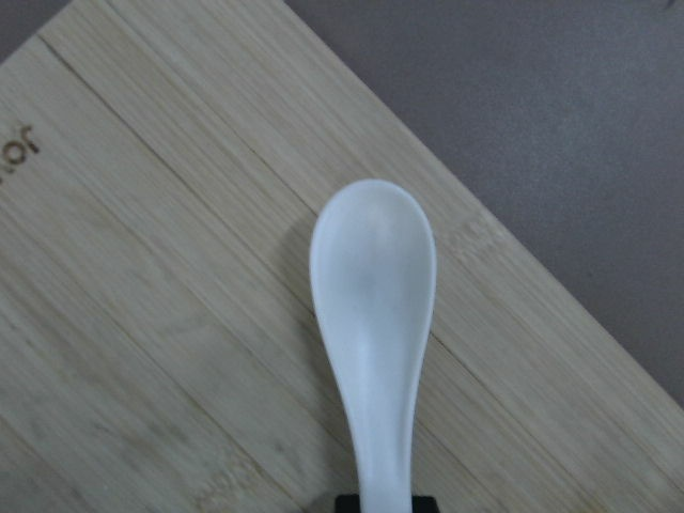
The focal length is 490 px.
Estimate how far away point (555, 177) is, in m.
0.175
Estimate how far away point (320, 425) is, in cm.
15.4
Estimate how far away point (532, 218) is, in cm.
17.5
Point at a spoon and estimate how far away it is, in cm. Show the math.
Position in the image: (371, 261)
Edge pixels: (325, 346), (424, 346)
Apparent span = 424 - 325 = 99 px
Actual span ≈ 2.9 cm
Distance = focal length × actual span / apparent span = 490 × 2.9 / 99 = 14.4 cm
